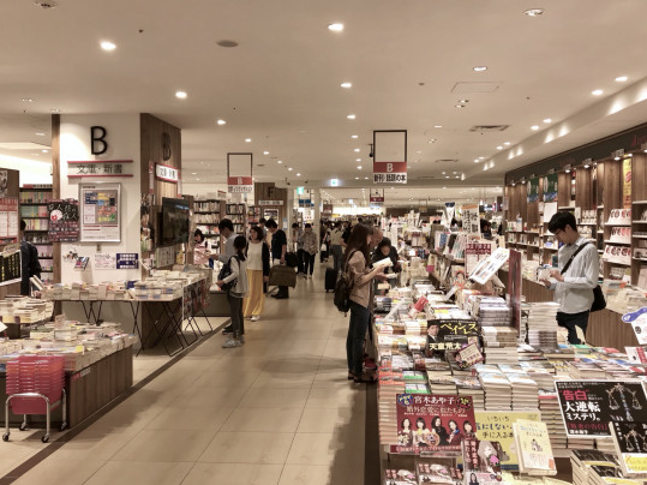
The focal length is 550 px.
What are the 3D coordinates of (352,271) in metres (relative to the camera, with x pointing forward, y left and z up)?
(5.50, -0.29, -0.29)

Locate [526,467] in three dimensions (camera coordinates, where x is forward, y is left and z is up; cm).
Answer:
(207, -77, -85)

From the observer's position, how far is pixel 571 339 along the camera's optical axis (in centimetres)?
449

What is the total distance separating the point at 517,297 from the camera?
10.3ft

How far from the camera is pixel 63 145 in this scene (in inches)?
314

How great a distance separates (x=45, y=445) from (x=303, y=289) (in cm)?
939

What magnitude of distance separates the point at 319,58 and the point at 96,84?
8.94 feet

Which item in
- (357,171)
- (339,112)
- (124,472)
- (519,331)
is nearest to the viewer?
(519,331)

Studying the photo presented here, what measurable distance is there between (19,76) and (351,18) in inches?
154

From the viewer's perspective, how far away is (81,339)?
517 cm

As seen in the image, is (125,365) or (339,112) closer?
(125,365)

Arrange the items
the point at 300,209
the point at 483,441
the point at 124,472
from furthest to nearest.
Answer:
the point at 300,209 > the point at 124,472 > the point at 483,441

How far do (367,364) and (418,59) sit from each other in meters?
3.31

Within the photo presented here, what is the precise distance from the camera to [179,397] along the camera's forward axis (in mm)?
5445

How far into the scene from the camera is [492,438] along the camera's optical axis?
2.27 meters

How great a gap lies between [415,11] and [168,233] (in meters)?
5.52

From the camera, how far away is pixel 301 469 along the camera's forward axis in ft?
12.5

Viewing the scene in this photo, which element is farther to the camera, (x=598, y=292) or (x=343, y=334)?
(x=343, y=334)

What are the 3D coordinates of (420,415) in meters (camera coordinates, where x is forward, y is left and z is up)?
(2.36, -0.42, -0.74)

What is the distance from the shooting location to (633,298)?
588 centimetres

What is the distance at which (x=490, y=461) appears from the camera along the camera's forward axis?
2159mm

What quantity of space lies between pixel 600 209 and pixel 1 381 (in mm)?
9208
